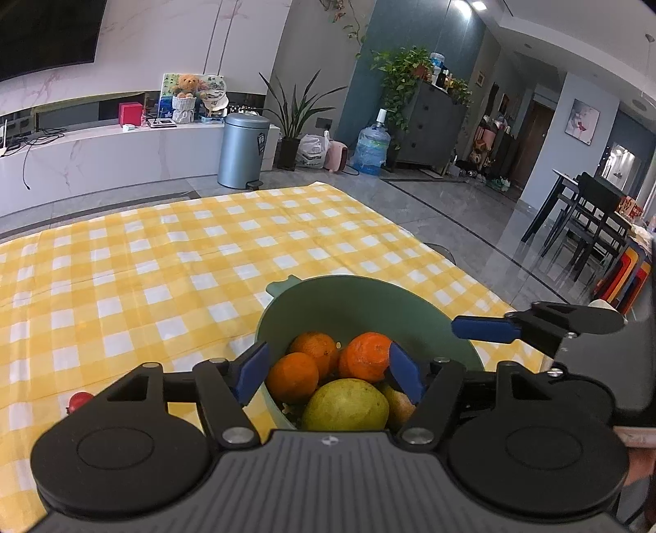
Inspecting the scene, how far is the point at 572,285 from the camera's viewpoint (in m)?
1.978

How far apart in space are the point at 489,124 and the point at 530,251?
3338mm

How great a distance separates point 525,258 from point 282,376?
7.861 feet

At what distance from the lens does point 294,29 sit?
5.261ft

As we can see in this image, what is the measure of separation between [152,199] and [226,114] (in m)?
0.706

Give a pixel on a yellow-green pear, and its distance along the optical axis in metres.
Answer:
[347, 403], 0.206 metres

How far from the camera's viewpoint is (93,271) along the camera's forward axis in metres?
0.305

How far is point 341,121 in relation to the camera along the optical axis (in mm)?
2401

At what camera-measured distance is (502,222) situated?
2693 millimetres

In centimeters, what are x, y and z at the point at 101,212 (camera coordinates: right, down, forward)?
(-105.9, -28.8, 110.9)

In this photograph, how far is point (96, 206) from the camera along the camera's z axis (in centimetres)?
113.6

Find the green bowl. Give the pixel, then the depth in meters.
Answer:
(361,295), 0.307 meters

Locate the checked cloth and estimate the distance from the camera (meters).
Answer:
[163,254], 0.372 meters

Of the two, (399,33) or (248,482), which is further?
(399,33)

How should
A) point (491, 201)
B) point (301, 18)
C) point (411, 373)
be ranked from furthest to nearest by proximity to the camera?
point (491, 201) → point (301, 18) → point (411, 373)

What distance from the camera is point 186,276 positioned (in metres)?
0.351

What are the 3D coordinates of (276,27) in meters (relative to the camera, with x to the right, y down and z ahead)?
(-0.351, -1.637, 1.507)

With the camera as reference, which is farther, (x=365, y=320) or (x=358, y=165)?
(x=358, y=165)

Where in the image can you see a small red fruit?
[80, 401]

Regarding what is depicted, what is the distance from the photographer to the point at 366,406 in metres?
0.208

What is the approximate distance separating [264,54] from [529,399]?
2.193 metres
